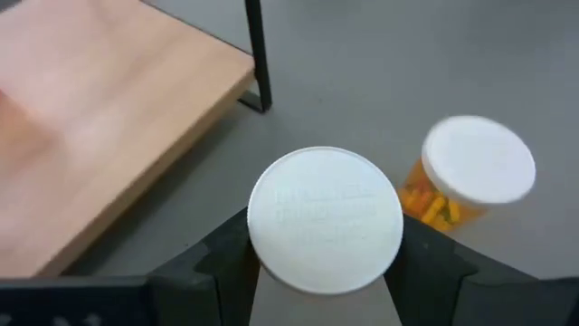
Q: 60 millimeters of clearance, enough for the white cap seen at (324, 213)? (yes/no)
A: yes
Q: Estimate the distance between the camera and the white cap seen at (324, 213). Give it in millimeters. Roughly is fine. Leave out the unit.
A: 75
